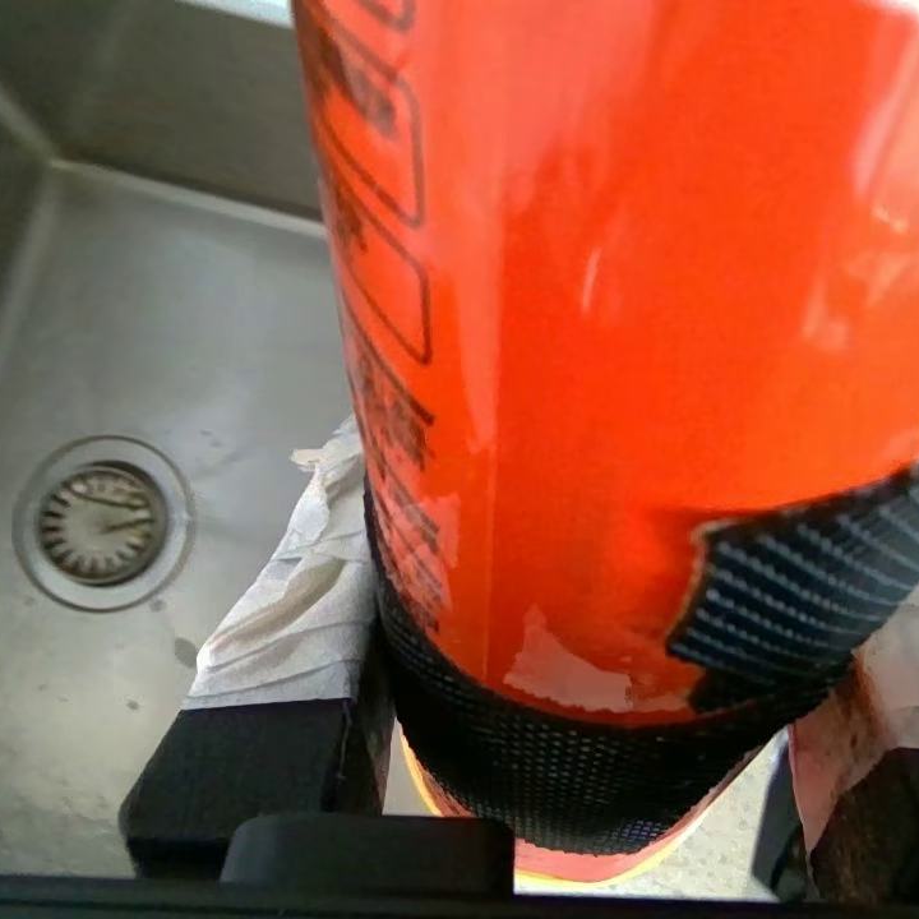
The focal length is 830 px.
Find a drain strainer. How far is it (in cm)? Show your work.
Pixel: (101, 518)
Edges: (55, 596), (153, 450)
Size in pixels = √((153 - 55)² + (596 - 450)²) = 176 px
Physical size ≈ 11.3 cm
Depth = focal length × physical size / size in pixels = 830 × 11.3 / 176 = 53.3 cm
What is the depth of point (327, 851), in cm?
6.6
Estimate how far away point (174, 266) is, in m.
0.581
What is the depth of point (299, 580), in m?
0.102
